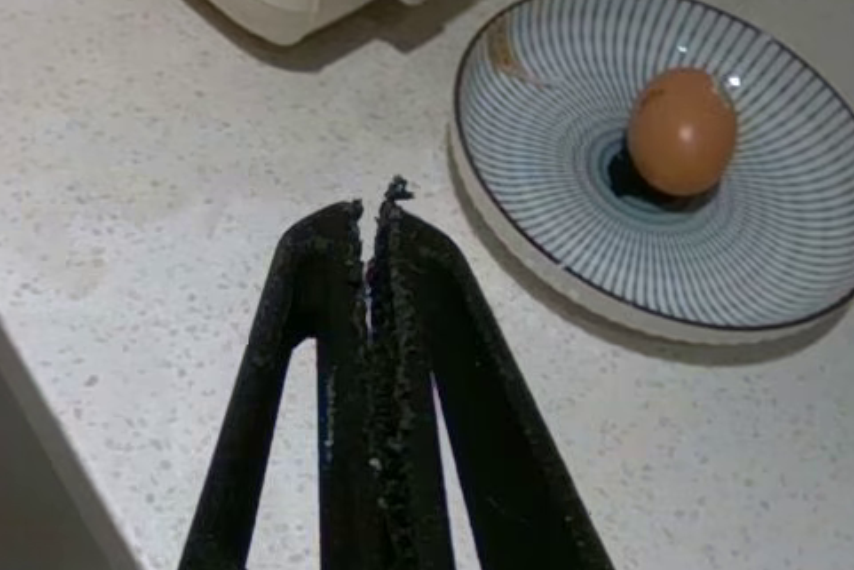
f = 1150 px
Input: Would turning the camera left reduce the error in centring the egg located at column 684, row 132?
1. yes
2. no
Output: 2. no
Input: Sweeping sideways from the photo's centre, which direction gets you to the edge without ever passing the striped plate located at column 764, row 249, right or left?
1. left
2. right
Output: 1. left
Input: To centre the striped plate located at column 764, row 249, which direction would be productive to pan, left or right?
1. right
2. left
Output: 1. right
